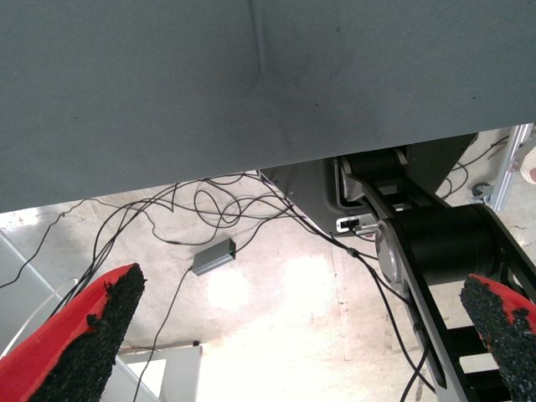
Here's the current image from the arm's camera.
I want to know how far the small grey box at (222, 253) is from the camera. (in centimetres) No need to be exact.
130
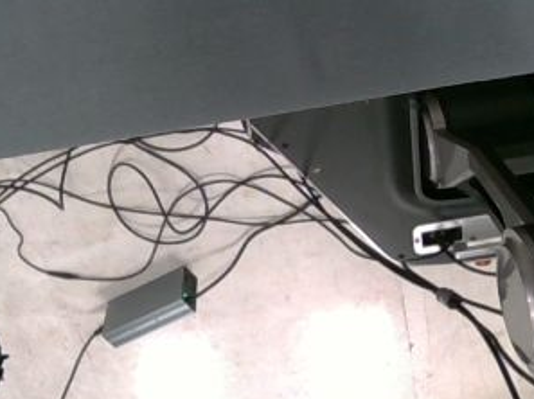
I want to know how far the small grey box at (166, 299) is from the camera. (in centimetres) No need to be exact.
130
